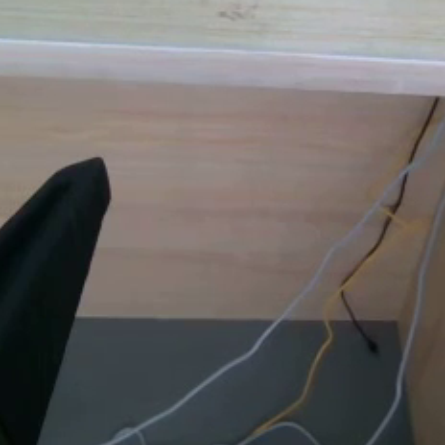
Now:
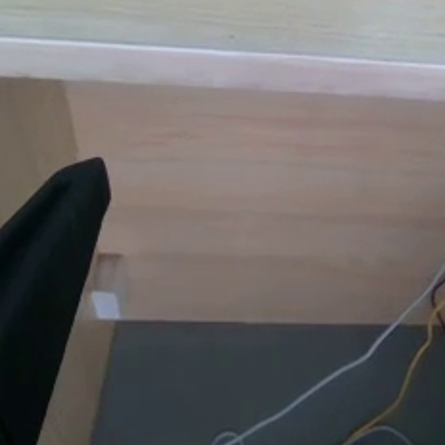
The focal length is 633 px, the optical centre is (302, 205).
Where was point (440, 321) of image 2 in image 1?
[351, 316]
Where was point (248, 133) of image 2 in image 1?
[123, 126]
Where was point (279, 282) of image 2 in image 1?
[184, 277]
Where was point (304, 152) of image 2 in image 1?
[184, 145]
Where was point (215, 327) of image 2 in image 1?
[125, 322]
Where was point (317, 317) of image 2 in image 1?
[229, 312]
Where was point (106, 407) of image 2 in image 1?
hidden
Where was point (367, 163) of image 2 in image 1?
[250, 156]
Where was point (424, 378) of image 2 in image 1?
[333, 374]
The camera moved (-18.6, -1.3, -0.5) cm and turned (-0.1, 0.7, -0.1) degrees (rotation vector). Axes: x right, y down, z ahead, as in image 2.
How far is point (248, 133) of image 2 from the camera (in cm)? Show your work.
In image 1: (123, 126)
Lens distortion: small
Without the rotation = (123, 126) rotated by (0.1, -0.7, 0.1) degrees = (115, 124)
Parallax in x = 115 − 248 = -133 px
Pixels from centre = 115 − 302 = -187 px
Depth = (focal length × move right − pixels from centre × move ahead) ÷ parallax = (633 × (-18.6) − (-187) × (-0.5)) ÷ (-133) = (-11773.8 − 93.5) ÷ (-133) = -11867.3 ÷ (-133) = 89.2 cm
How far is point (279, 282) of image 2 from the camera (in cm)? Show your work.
In image 1: (184, 277)
Lens distortion: small
Without the rotation = (184, 277) rotated by (0.1, -0.7, 0.1) degrees = (176, 276)
Parallax in x = 176 − 279 = -103 px
Pixels from centre = 176 − 302 = -126 px
Depth = (focal length × move right − pixels from centre × move ahead) ÷ parallax = (633 × (-18.6) − (-126) × (-0.5)) ÷ (-103) = (-11773.8 − 63) ÷ (-103) = -11836.8 ÷ (-103) = 114.9 cm
